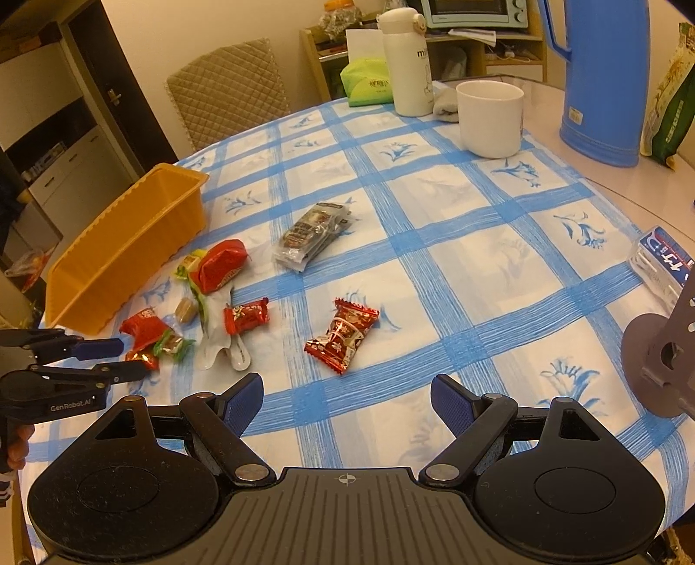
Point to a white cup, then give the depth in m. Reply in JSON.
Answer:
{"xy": [491, 117], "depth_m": 0.294}

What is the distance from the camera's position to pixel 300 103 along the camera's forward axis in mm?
1236

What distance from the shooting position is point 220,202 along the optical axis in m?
0.422

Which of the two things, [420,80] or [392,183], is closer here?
[392,183]

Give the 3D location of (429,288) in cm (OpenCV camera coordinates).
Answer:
(6.5, -0.9, 24.8)

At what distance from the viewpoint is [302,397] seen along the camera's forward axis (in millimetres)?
219

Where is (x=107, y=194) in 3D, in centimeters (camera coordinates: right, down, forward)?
(-210.6, -94.2, 219.0)

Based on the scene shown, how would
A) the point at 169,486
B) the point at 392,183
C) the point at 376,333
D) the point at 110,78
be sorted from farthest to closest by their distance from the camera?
the point at 110,78 > the point at 392,183 > the point at 376,333 > the point at 169,486

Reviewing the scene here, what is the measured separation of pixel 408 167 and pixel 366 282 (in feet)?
0.597

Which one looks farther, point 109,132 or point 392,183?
point 109,132

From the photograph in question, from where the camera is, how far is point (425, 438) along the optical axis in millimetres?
182

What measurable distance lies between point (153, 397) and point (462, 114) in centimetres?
44.3

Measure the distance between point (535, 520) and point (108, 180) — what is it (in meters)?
3.265

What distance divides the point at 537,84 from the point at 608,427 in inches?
28.10

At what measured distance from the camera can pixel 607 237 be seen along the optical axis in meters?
0.232

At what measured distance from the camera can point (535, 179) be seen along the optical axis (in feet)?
0.992

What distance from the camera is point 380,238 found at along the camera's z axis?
296 millimetres

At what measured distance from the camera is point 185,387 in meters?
0.245
